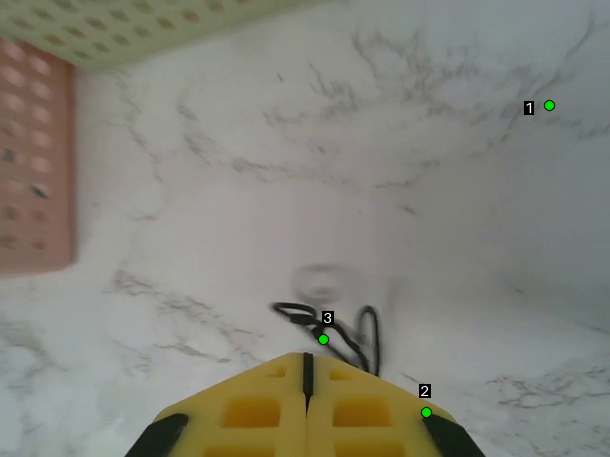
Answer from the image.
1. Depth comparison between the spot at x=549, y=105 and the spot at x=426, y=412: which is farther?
the spot at x=549, y=105
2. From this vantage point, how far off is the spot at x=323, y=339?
168 mm
